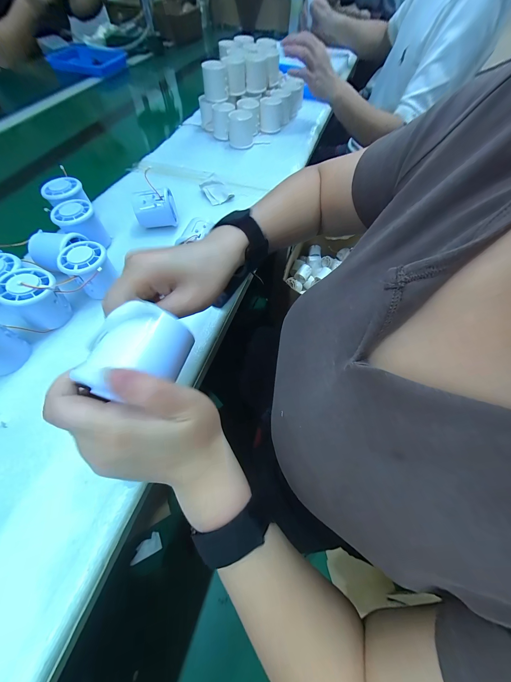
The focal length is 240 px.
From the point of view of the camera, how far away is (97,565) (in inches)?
8.03

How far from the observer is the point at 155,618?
0.710 metres

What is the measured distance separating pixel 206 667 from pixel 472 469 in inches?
42.17

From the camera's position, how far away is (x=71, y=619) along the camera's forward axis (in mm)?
188

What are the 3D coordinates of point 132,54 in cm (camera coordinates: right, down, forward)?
(-46.3, -107.9, 88.9)

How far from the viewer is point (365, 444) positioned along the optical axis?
13.0 centimetres

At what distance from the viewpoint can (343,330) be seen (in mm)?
167

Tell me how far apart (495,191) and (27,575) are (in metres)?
0.421

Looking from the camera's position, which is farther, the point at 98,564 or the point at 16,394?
the point at 16,394

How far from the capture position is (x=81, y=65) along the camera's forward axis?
77.1 centimetres

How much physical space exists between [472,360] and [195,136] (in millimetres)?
741

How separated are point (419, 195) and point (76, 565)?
38.7 centimetres

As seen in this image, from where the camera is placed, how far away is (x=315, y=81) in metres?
0.530

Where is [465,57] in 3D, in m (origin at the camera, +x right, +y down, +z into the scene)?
(0.454, -0.612, 0.510)

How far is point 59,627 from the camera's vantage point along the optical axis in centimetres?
18.5

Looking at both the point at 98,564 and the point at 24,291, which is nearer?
the point at 98,564

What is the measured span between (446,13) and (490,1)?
8.5cm

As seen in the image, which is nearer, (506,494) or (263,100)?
(506,494)

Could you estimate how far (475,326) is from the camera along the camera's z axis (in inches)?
4.33

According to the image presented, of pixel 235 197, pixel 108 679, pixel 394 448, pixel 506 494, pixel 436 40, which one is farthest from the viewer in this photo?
pixel 108 679

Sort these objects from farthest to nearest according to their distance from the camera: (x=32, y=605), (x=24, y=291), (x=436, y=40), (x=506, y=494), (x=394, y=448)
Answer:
(x=436, y=40)
(x=24, y=291)
(x=32, y=605)
(x=394, y=448)
(x=506, y=494)

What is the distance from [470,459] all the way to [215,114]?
73.8 cm

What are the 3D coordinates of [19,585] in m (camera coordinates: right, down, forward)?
(-0.193, 0.199, 0.193)
